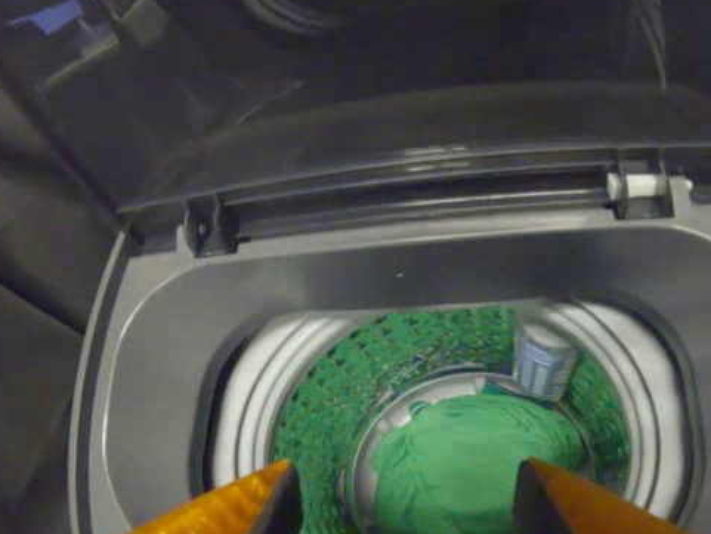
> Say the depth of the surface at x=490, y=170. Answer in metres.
0.197 m.
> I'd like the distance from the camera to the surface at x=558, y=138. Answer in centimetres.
19.1 cm.
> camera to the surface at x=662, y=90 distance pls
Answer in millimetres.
163 mm.
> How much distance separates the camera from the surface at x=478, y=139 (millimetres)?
201 mm.
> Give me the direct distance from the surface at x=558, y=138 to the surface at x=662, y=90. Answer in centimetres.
5.7 cm.
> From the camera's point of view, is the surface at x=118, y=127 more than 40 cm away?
No.
